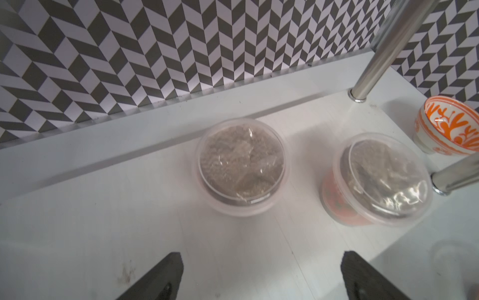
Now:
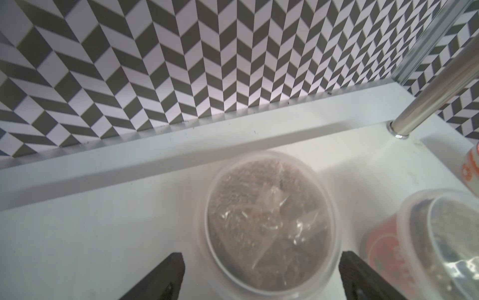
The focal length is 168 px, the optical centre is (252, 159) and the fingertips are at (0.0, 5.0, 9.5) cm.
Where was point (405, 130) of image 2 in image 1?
[361, 95]
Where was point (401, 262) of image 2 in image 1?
[336, 185]
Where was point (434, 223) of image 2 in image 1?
[355, 155]
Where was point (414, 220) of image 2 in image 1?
[345, 157]
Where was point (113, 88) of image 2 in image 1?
[115, 67]
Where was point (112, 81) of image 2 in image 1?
[115, 62]
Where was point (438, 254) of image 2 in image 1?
[353, 173]
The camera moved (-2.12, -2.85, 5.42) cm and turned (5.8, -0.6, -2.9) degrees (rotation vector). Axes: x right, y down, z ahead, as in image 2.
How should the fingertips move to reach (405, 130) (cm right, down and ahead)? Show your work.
Match in image 1: (361, 95)
Lens distortion: small
With the camera's turn undone = (361, 95) rotated by (-5.8, 0.6, 2.9) degrees = (363, 119)
Shift in x = 363 - 405 = -42 px
Pixels from centre = 363 - 252 = 111 px
Depth = (focal length * move right - pixels from centre * move ahead) / shift = (168 * (-2.12) - 111 * 5.42) / (-42) = (-356.16 - 601.62) / (-42) = -957.78 / (-42) = 22.8 cm
Right of the camera ≈ 20.7 cm
Down from the camera ≈ -3.7 cm
Offset = (right, down, depth) - fingertips = (20.7, -3.7, 22.8) - (0.0, 5.0, 9.5) = (20.7, -8.7, 13.3) cm
Is that point where the fingertips would close? no
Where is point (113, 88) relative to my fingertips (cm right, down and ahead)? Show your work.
Match in image 1: (115, 67)
Lens distortion: small, but non-square pixels can throw off triangulation
Depth ≈ 21.3 cm
Right of the camera ≈ -17.8 cm
Down from the camera ≈ -8.5 cm
Offset = (right, down, depth) - fingertips = (-17.8, -8.5, 21.3) - (0.0, 5.0, 9.5) = (-17.8, -13.5, 11.8) cm
Is that point where the fingertips would close? no
